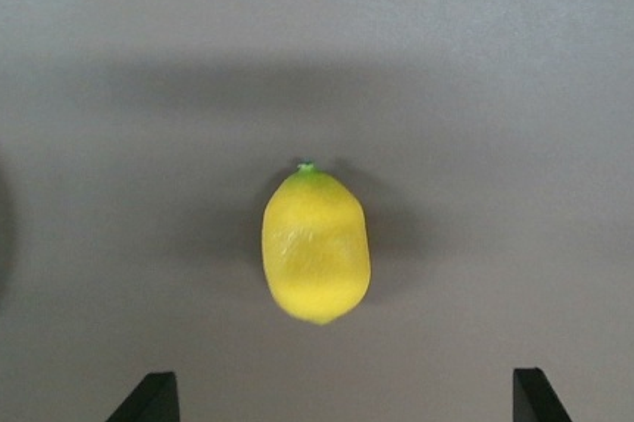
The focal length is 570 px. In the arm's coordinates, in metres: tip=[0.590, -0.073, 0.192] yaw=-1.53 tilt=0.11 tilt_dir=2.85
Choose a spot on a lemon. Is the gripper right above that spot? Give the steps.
Lemon: pixel (315, 247)
Going straight down, the gripper lands at: (374, 199)
Error right in the image ≈ -0.030 m
Error up in the image ≈ -0.012 m
Image right, in the arm's axes = (cos(yaw), sin(yaw)) = (cos(-1.53), sin(-1.53)) = (0.041, -0.999)
Image up, in the arm's axes = (-sin(yaw), cos(yaw)) = (0.999, 0.041)
Move = error right × image right + error up × image up = -0.030 × (0.041, -0.999) + (-0.012) × (0.999, 0.041) = (-0.013, 0.029) m
Goal = tip + move = (0.590, -0.073) + (-0.013, 0.029) = (0.577, -0.044) m
Distance to move = √((-0.013)² + 0.029²) = 0.032 m
Lined up (within 0.02 m)? 0.032 ≥ 0.02, so no
